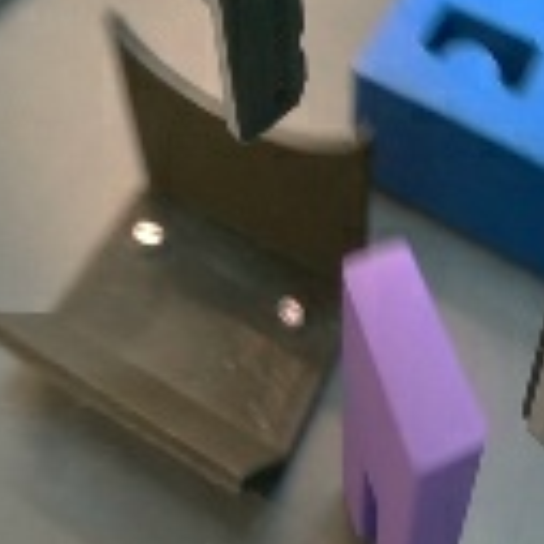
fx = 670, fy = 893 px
Q1. Work out which of pixel x=447, y=49 and pixel x=160, y=353 is closer to the camera. Answer in a sentence.
A1. Comparing pixel x=447, y=49 with pixel x=160, y=353, the nearer to the camera is pixel x=160, y=353.

Q2. Pixel x=164, y=203 vs pixel x=224, y=494, which is nearer the lens? Answer in a sentence.
A2. Measured from the camera, the closer of pixel x=164, y=203 and pixel x=224, y=494 is pixel x=224, y=494.

Q3. Can you estimate how far pixel x=49, y=396 is from pixel x=224, y=293? Answer in a sentence.
A3. Measured point to point, pixel x=224, y=293 and pixel x=49, y=396 are 8.1 centimeters apart.

Q4. Under 39 centimeters from the camera, pixel x=49, y=396?
A4. yes

Q5. Estimate how far from the lens pixel x=224, y=293 is. Answer in a sentence.
A5. As far as I can tell, pixel x=224, y=293 is 30.7 centimeters from the camera.

Q6. Measure the straight-line distance from pixel x=164, y=203 to pixel x=92, y=344. Answer in a sentence.
A6. The estimated distance from pixel x=92, y=344 to pixel x=164, y=203 is 6.9 centimeters.

Q7. Pixel x=92, y=344 is how far from the camera? Answer in a sentence.
A7. The camera's distance to pixel x=92, y=344 comes out to 29.4 centimeters.

Q8. Tell me the distance between pixel x=224, y=494 and pixel x=447, y=49. Answer in a sentence.
A8. The segment joining pixel x=224, y=494 and pixel x=447, y=49 has a length of 20.1 centimeters.

